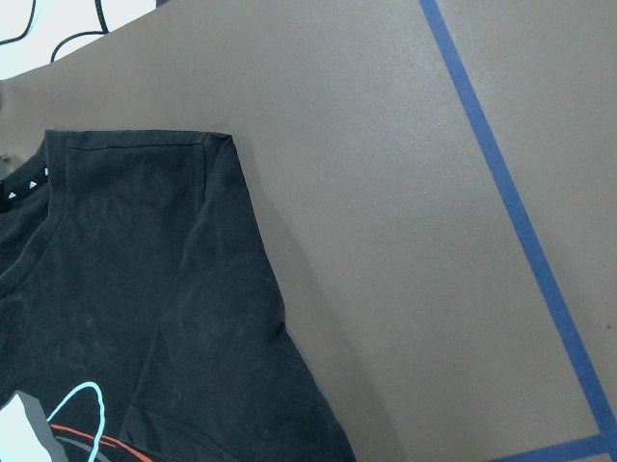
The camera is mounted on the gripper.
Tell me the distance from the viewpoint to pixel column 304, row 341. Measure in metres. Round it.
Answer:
Looks like 0.29 m.
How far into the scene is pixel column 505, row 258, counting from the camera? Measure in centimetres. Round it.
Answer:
Depth: 27 cm.
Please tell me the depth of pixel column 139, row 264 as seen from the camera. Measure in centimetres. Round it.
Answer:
Around 34 cm.
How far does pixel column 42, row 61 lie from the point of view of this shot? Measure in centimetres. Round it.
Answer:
About 55 cm.
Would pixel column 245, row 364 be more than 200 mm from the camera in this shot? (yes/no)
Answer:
Yes.
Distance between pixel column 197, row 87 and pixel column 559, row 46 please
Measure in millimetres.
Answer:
About 260 mm, straight-line.
